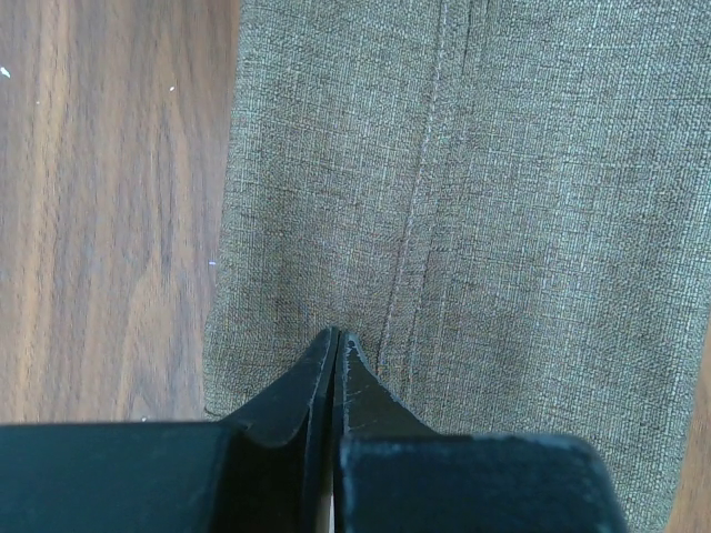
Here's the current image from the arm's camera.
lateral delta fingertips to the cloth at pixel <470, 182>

right 1.7 in

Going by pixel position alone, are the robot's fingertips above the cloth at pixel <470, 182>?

no

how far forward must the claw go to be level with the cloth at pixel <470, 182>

~1.3 in

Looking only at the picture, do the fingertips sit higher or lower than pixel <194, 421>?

higher

